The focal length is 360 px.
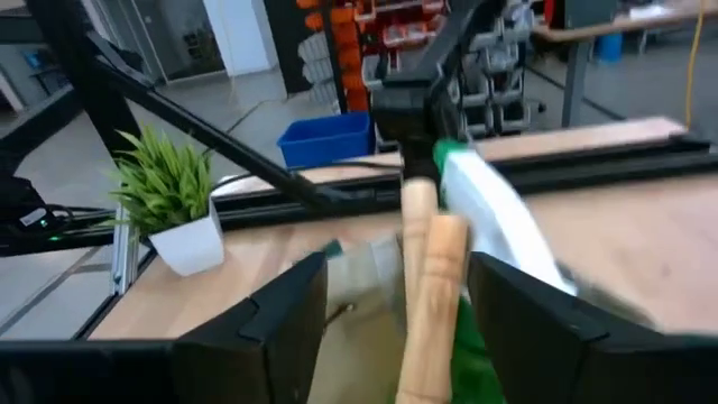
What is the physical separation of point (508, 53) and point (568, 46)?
1.629 feet

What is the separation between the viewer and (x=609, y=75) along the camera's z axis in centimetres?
338.8

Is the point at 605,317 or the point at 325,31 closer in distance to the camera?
the point at 605,317

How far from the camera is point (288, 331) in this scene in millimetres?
70

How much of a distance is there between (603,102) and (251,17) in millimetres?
4132

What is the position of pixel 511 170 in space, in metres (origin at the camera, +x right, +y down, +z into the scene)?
(0.198, -0.045, 0.475)

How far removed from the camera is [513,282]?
0.269 ft

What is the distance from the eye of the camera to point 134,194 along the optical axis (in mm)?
360

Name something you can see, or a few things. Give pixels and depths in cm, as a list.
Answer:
- potted plant [174, 196]: 36.6 cm

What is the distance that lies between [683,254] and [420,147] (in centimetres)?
26.9

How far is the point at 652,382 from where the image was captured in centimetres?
4.6

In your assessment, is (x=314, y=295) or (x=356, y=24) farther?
(x=356, y=24)

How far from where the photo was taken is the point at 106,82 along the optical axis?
1.307 ft

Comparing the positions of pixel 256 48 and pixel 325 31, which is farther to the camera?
pixel 256 48

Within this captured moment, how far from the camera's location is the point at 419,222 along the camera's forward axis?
159 mm

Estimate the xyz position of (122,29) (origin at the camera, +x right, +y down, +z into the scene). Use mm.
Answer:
(-3079, -2261, 4632)

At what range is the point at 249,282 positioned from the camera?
1.301 ft

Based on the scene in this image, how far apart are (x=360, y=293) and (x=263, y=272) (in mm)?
256
